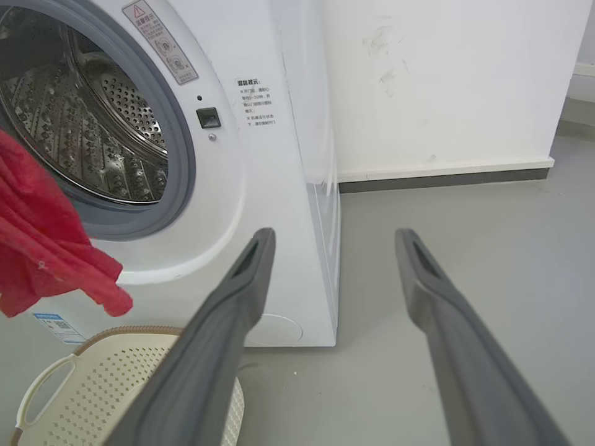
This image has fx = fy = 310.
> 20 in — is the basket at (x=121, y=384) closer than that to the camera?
No.
